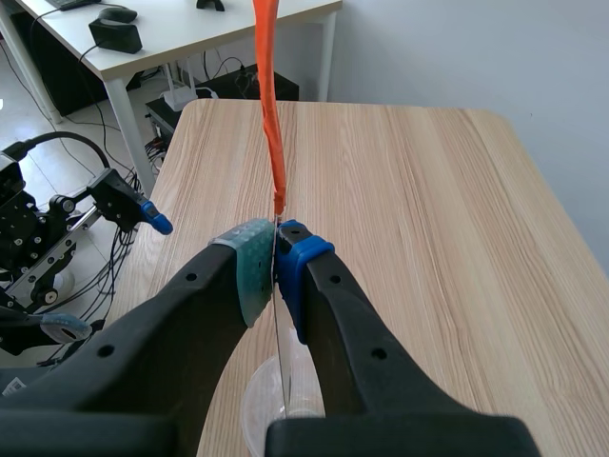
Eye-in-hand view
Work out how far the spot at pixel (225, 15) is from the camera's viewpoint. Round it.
37 inches
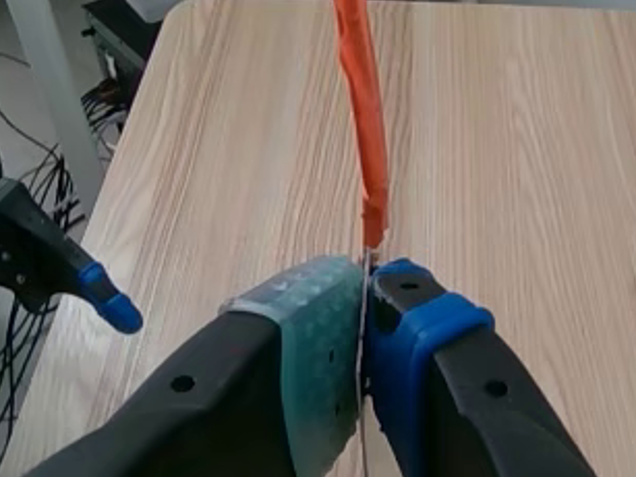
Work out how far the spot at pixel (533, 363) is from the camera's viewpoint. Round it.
18 inches
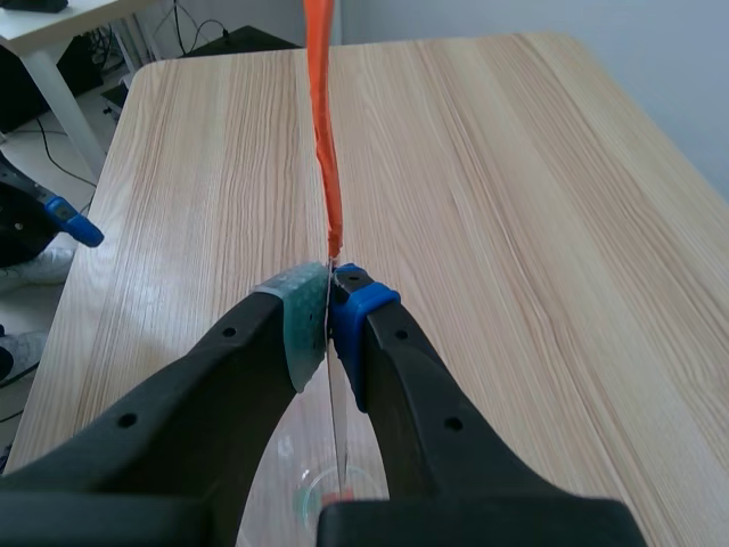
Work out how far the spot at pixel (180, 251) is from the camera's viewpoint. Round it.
15 inches
